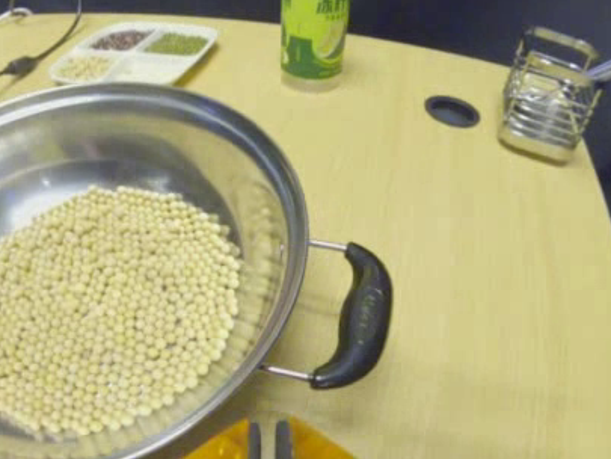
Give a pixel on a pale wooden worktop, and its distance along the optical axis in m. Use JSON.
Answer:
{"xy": [498, 290], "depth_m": 0.295}

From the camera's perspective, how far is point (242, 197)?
27.0 cm

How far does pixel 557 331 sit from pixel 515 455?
97 millimetres

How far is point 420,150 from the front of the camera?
0.400m

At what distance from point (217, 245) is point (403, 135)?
220mm

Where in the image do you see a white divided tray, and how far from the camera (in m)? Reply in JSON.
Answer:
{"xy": [133, 52], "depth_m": 0.475}

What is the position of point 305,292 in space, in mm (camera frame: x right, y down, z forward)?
(0, 42, 288)

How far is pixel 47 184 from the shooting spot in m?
0.294

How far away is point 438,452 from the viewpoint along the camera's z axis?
21.8 cm

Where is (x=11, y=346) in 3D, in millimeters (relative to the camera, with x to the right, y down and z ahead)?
(-162, 74, 226)

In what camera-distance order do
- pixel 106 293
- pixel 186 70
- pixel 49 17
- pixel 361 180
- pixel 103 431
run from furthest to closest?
1. pixel 49 17
2. pixel 186 70
3. pixel 361 180
4. pixel 106 293
5. pixel 103 431

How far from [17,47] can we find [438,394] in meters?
0.654

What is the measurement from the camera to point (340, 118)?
0.427 metres

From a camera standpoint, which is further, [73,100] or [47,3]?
[47,3]

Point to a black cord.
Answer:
(21, 65)

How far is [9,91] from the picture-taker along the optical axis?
447 millimetres

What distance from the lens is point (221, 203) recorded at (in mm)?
284

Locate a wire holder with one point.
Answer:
[546,94]

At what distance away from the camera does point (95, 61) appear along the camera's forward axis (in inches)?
18.27

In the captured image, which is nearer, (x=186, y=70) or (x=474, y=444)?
(x=474, y=444)

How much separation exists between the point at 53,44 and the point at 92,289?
0.459m

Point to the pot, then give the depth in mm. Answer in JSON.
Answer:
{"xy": [46, 184], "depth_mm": 294}
